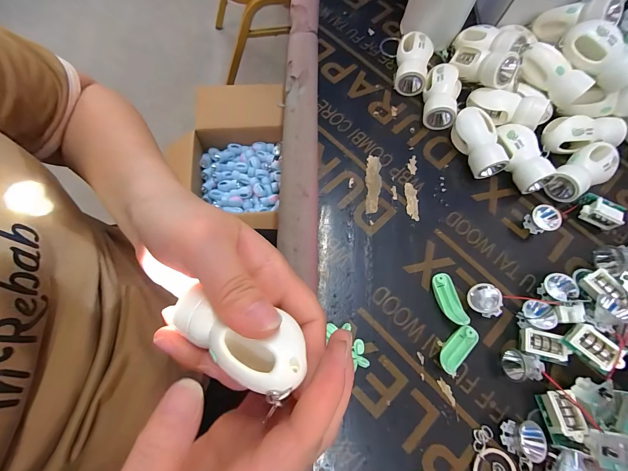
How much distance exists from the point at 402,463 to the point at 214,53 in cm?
162.6

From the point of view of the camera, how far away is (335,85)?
1.058ft

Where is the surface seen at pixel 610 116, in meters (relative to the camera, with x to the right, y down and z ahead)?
(0.279, -0.112, 0.291)

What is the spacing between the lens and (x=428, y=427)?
218 mm

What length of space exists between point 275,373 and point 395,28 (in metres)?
0.39

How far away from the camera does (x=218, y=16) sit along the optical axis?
1313 millimetres

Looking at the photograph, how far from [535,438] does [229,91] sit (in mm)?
1056

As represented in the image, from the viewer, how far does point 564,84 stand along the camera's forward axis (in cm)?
27.5

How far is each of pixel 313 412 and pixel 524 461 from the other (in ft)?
0.62

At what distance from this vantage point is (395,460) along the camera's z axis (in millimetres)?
211

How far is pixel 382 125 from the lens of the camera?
308mm

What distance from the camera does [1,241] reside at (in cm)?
20.1

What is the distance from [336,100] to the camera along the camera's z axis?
314mm

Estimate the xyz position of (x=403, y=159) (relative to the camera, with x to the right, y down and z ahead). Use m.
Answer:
(0.085, -0.072, 0.295)

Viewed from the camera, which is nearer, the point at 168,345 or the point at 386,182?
the point at 168,345

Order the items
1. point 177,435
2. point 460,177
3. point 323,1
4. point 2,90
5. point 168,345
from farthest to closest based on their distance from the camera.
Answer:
1. point 323,1
2. point 460,177
3. point 2,90
4. point 168,345
5. point 177,435

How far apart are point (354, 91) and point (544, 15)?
0.662 ft

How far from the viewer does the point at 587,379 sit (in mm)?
219

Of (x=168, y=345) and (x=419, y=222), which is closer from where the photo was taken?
(x=168, y=345)

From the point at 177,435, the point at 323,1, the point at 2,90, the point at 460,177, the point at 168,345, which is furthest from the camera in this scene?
the point at 323,1

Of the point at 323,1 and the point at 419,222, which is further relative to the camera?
the point at 323,1

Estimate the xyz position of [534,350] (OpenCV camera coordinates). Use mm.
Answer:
(161, 84, 225)

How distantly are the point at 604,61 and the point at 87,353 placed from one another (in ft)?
1.61
